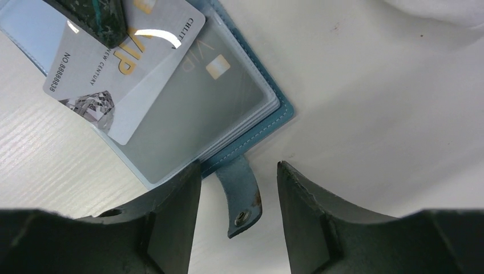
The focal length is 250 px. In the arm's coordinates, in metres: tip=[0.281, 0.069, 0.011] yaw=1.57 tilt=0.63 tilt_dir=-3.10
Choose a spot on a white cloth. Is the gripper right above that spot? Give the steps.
White cloth: at (461, 12)
Where the gripper would land: (238, 164)
Error right in the picture ≈ 0.092 m
Error up in the picture ≈ 0.077 m
Picture right, in the arm's axes = (cos(yaw), sin(yaw)) = (cos(1.57), sin(1.57)) = (0.001, 1.000)
Picture up, in the arm's axes = (-sin(yaw), cos(yaw)) = (-1.000, 0.001)
Move = error right × picture right + error up × picture up = 0.092 × (0.001, 1.000) + 0.077 × (-1.000, 0.001) = (-0.077, 0.092) m
Goal = tip + move = (0.281, 0.069) + (-0.077, 0.092) = (0.204, 0.161) m
Length of the move = √((-0.077)² + 0.092²) = 0.120 m
Lined up (within 0.02 m)? 0.120 ≥ 0.02, so no
